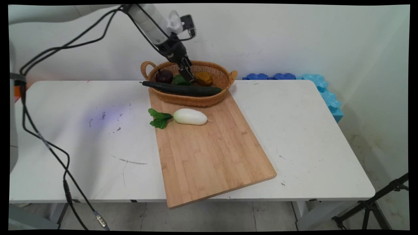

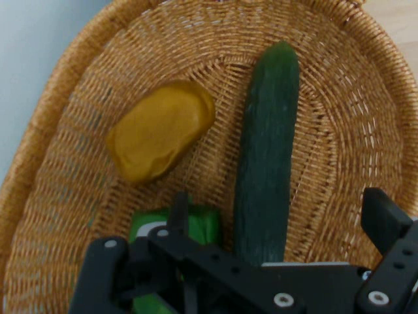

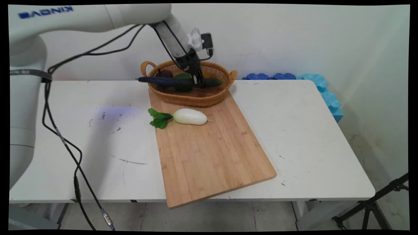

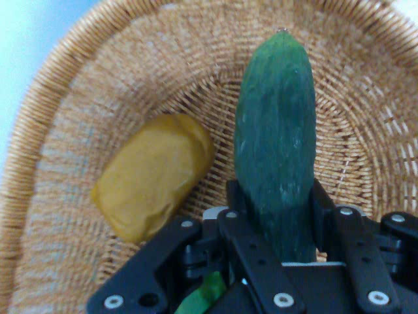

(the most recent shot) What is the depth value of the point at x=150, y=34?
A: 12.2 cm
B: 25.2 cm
B
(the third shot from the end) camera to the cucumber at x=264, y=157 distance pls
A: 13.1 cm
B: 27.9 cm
B
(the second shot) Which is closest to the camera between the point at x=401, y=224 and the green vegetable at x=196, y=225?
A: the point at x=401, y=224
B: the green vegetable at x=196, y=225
A
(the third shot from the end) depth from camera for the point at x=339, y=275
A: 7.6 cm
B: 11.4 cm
B
